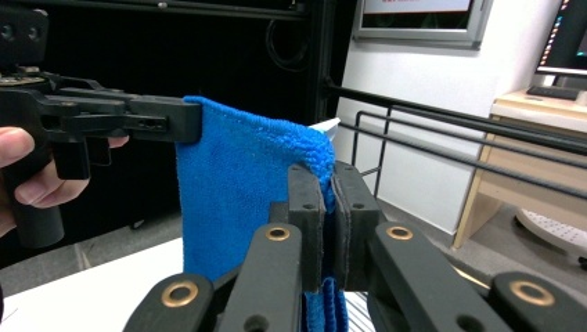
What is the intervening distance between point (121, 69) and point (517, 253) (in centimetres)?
188.8

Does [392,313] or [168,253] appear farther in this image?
[168,253]

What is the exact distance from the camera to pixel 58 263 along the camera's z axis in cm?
126.1

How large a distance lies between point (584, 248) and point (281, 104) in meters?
1.534

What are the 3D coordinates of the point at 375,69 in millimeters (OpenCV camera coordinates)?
(424, -492, 1519)

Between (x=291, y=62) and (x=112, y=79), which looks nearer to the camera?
(x=112, y=79)

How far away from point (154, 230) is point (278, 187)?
1553 millimetres

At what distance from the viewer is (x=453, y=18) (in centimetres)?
119.3

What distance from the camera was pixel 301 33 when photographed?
145.1 centimetres

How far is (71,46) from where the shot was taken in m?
0.968

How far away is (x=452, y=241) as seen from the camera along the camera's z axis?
143.3 cm

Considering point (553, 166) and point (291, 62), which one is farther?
point (291, 62)

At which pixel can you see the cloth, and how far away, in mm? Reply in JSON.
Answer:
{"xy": [236, 192], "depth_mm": 167}

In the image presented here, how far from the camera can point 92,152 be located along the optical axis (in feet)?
0.649

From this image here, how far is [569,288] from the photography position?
123.3 cm

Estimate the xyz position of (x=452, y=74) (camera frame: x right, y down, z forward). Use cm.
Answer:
(66.8, -38.8, 124.8)

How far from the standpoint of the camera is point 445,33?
4.004 ft

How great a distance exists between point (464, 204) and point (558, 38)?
80.8 centimetres
